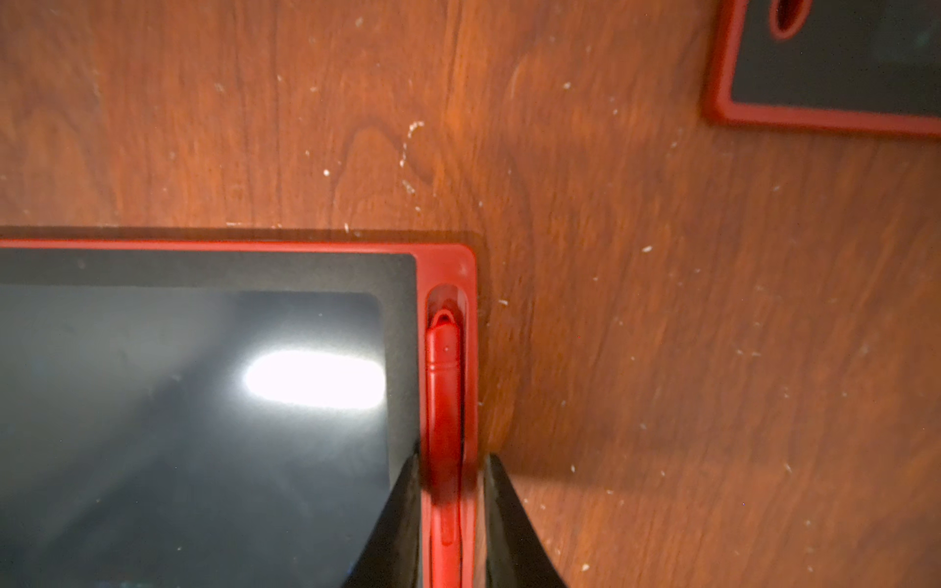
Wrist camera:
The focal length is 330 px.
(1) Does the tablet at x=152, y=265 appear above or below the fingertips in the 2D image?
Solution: above
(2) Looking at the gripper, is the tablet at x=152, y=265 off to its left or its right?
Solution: left
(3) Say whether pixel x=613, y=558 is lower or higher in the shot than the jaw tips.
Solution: lower
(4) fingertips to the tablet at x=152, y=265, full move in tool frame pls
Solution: 3.2 inches left, then 2.2 inches up, then 0.7 inches forward
